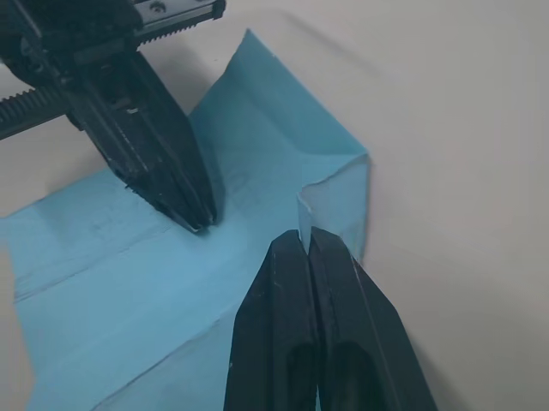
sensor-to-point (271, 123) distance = 138 mm.
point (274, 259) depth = 76 mm.
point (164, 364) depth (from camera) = 97 mm.
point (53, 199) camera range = 135 mm.
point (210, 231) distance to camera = 125 mm.
